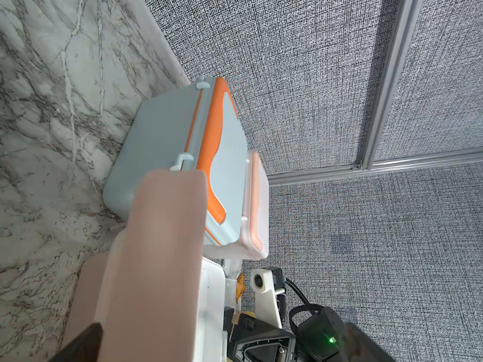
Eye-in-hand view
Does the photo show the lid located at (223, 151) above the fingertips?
Yes.
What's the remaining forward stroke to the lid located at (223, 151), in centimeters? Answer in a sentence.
Moving straight along its axis, the tool tip reaches the level of the lid located at (223, 151) after 26 cm.
